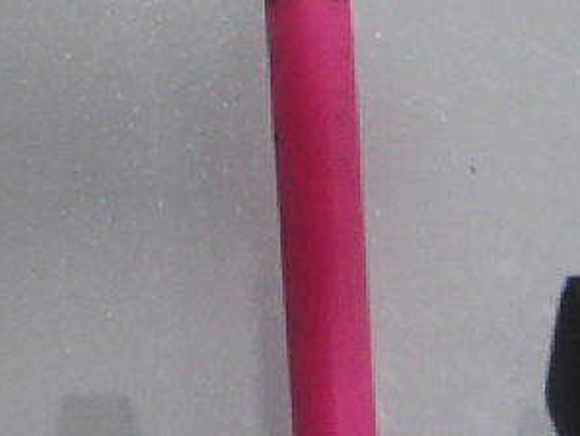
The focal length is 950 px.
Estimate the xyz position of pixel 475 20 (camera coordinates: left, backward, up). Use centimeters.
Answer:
(-3.5, -17.6, 3.7)

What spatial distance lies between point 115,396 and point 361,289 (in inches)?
2.04

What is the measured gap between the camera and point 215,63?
0.178m

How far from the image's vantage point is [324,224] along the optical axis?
0.167 meters

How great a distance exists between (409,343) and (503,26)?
62mm

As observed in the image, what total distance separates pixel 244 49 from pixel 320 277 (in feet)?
0.147

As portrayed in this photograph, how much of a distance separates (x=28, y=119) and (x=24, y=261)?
0.027 meters

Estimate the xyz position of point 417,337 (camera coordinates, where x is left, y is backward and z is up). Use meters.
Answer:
(-0.024, -0.183, -0.022)

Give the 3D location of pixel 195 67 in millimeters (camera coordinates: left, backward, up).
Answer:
(18, -178, 28)

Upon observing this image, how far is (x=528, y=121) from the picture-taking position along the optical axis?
17.8 centimetres

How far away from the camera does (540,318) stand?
0.183 m

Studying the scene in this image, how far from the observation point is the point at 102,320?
7.25 inches

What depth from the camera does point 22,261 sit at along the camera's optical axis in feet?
0.600

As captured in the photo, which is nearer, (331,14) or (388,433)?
(331,14)

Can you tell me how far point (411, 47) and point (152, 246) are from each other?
0.062 metres

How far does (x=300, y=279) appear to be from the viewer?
17.1 centimetres

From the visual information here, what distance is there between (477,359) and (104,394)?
0.232 ft

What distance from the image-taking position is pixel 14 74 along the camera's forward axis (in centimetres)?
17.9

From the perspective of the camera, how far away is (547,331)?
0.183 meters
